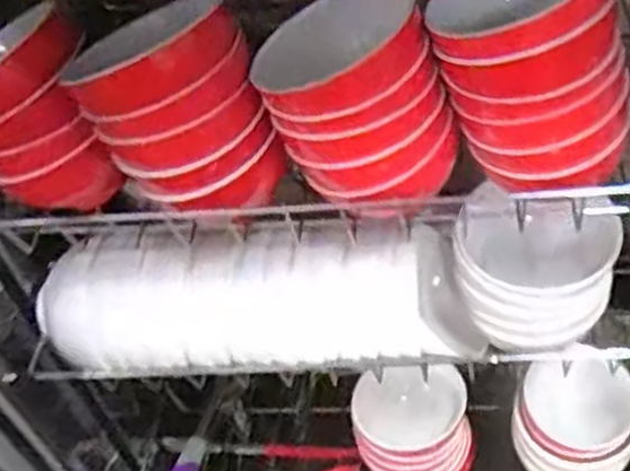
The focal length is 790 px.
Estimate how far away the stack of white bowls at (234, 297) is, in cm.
62.6
